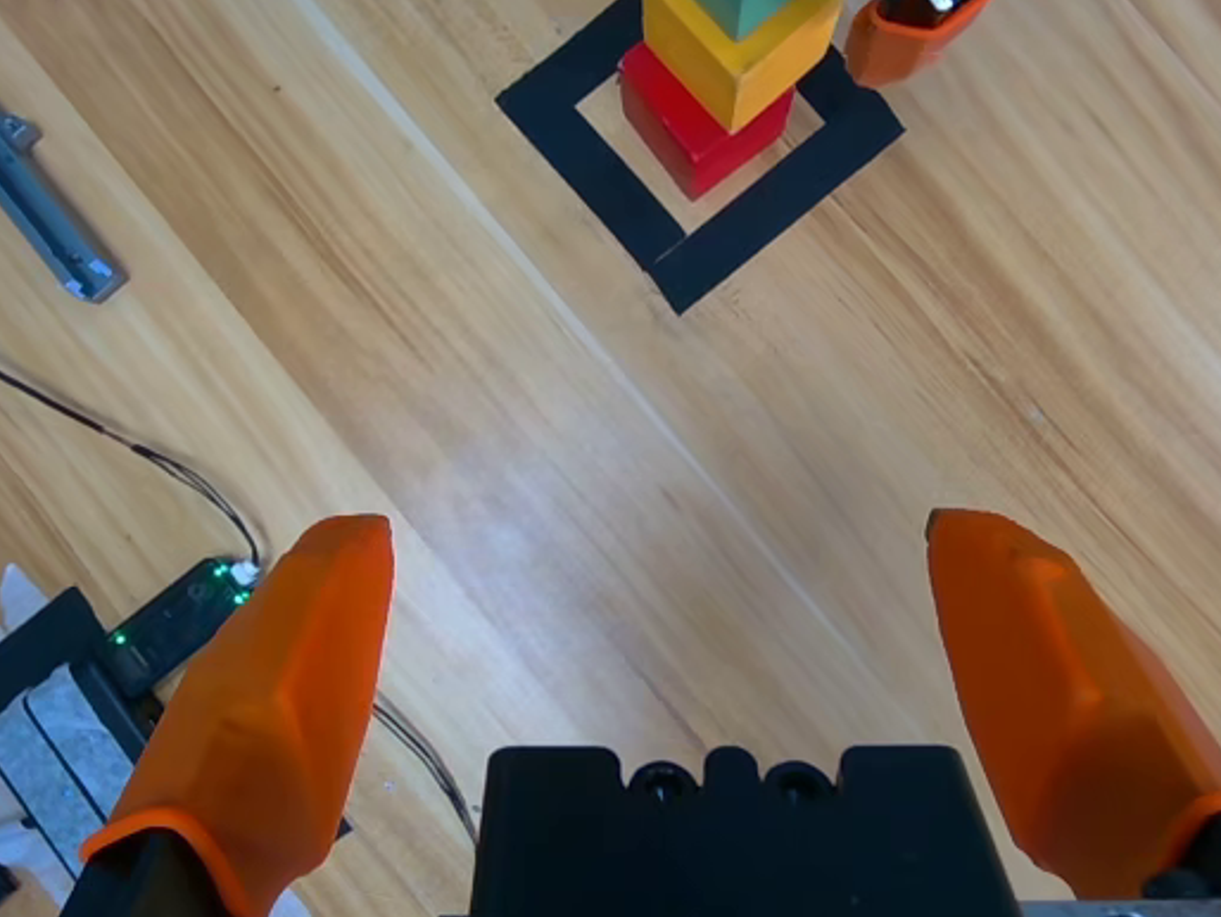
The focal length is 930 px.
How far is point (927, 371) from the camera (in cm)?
32.2
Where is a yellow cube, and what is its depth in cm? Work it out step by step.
Location: (732, 79)
Edges: (650, 47), (823, 52)
Size in the image = sqrt((823 - 650)^2 + (52 - 47)^2) = 173 px
Real size ≈ 5.0 cm
Depth = focal length * real size / size in the image = 930 * 5.0 / 173 = 26.9 cm
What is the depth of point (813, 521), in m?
0.32
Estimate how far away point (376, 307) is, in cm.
33.0
